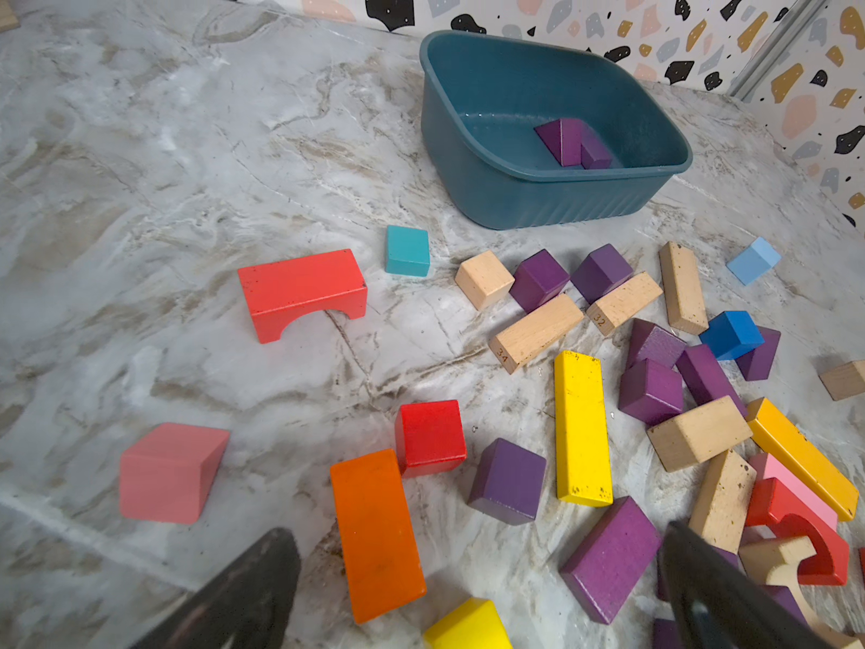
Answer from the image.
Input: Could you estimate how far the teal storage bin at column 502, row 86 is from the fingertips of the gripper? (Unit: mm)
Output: 378 mm
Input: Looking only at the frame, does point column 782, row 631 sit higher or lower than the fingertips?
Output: lower
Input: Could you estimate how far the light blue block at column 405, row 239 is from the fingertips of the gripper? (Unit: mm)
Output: 191 mm
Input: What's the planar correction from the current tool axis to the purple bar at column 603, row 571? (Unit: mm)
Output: right by 63 mm / down by 101 mm
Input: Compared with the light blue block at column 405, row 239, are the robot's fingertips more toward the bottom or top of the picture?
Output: bottom
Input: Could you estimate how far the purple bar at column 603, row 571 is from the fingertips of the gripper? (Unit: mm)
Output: 130 mm
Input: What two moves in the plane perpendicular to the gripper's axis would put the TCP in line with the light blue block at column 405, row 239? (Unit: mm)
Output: left by 51 mm / up by 29 mm
